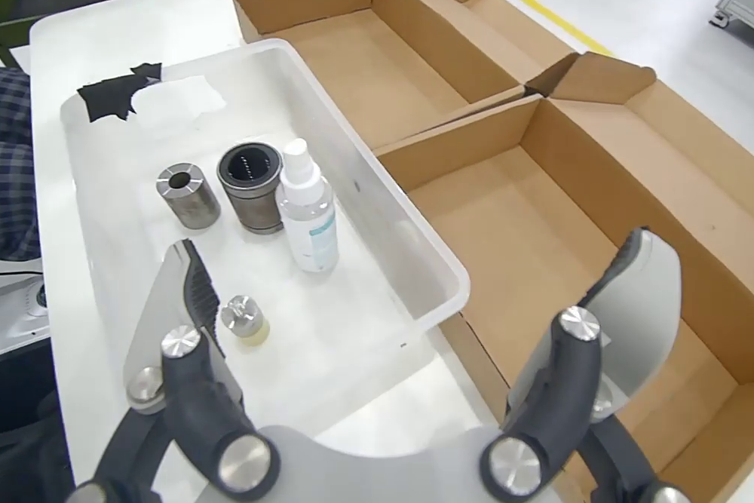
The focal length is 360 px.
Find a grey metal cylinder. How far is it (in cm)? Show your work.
Position in the image: (187, 197)
Edge pixels: (171, 165), (204, 228)
Apparent size = √((204 - 171)² + (228 - 165)²) = 71 px
True size ≈ 6.1 cm
Depth = focal length × true size / apparent size = 360 × 6.1 / 71 = 30.9 cm
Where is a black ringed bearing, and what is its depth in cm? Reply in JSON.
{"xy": [251, 189], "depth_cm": 27.9}
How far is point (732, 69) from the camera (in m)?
1.89
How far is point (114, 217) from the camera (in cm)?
30.3
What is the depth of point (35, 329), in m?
0.47
